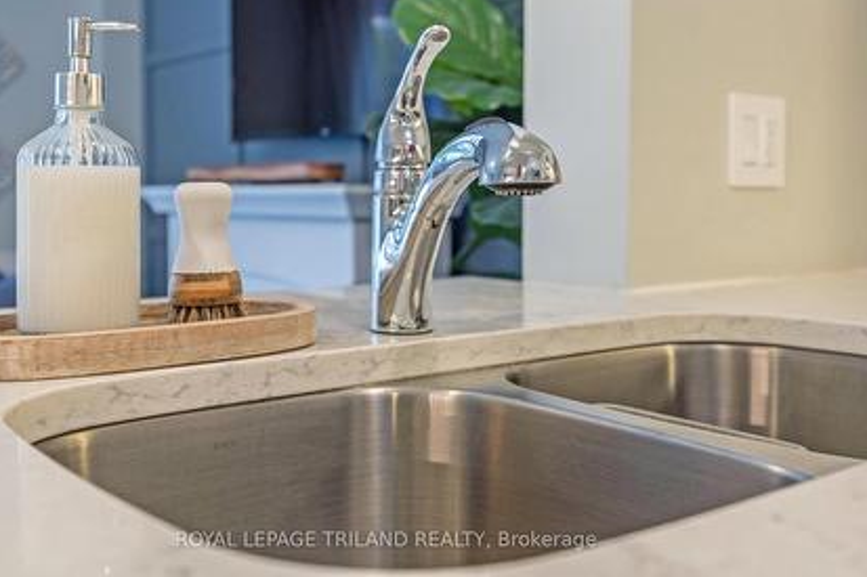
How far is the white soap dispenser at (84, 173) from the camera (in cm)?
71.9
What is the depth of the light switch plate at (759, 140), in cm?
131.6
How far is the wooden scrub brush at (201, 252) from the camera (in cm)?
77.2
